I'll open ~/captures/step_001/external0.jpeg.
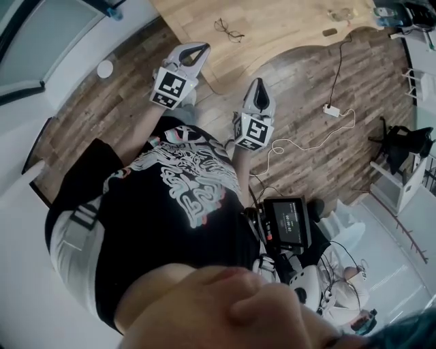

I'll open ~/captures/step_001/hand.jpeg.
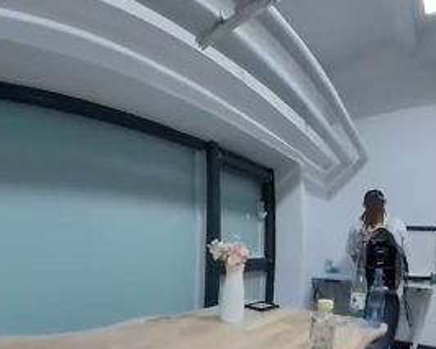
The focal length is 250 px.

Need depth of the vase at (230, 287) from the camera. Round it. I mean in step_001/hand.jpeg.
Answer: 1.0 metres
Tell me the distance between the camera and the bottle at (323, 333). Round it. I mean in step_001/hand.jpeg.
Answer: 0.6 metres
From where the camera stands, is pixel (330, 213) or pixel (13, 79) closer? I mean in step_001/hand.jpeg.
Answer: Pixel (13, 79)
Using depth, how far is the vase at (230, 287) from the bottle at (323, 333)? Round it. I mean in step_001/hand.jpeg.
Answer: 0.4 metres
